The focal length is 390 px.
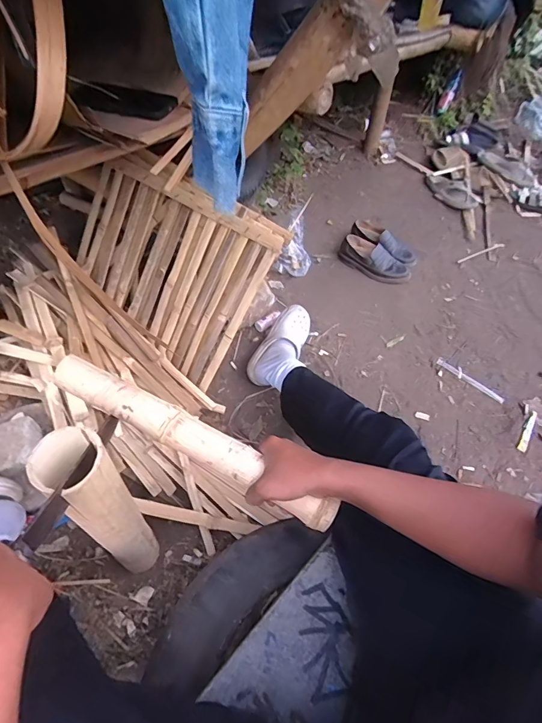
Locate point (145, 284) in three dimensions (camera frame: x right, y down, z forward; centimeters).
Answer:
(-31.7, -19.5, 98.8)

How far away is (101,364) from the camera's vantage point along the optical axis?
0.94 metres

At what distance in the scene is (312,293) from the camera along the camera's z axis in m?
1.33

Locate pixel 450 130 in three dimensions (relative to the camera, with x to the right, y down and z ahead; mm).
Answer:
(935, -1200, 2031)

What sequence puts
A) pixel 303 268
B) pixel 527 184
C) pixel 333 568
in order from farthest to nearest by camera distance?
1. pixel 527 184
2. pixel 303 268
3. pixel 333 568

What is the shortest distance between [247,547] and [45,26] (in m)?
0.70

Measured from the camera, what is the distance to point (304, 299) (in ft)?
4.33

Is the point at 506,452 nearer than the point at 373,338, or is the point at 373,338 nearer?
the point at 506,452

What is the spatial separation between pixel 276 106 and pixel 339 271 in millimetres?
743

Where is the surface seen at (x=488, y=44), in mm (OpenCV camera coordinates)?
(1119, -1630, 2015)

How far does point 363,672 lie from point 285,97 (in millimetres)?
915

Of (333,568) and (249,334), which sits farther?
(249,334)

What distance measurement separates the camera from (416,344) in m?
1.24

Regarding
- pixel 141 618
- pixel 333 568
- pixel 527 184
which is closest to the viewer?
pixel 333 568

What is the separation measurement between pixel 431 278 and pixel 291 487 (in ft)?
4.00

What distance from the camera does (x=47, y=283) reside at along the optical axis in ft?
3.29

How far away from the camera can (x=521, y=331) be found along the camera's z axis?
51.97 inches

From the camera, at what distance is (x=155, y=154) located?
3.141 ft

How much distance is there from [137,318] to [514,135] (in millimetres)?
2368

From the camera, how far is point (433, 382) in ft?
3.87

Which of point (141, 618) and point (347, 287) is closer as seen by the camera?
point (141, 618)

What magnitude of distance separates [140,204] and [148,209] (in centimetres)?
2.2

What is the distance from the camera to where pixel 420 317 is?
4.370ft
